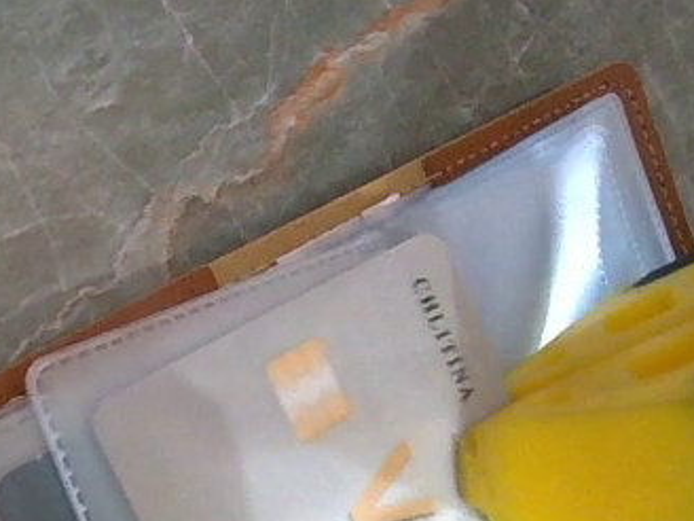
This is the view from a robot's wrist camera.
[request] Not the pixel distance, the real one: how far is pixel (563, 515) from pixel (322, 397) (cm)? Roughly is fine.
[reply] 3 cm
[request] Depth of pixel (274, 41) from the viewer (cm)? Roughly is fine.
[reply] 12 cm
[request] Quick one: depth of pixel (49, 507) (cm)? Roughly is fine.
[reply] 9 cm
[request] What's the z-distance of pixel (453, 227) from the camera (cm)? Roughly is fine.
[reply] 13 cm
[request] Between pixel (244, 282) and pixel (37, 439), which is at greater depth?
[reply] pixel (244, 282)
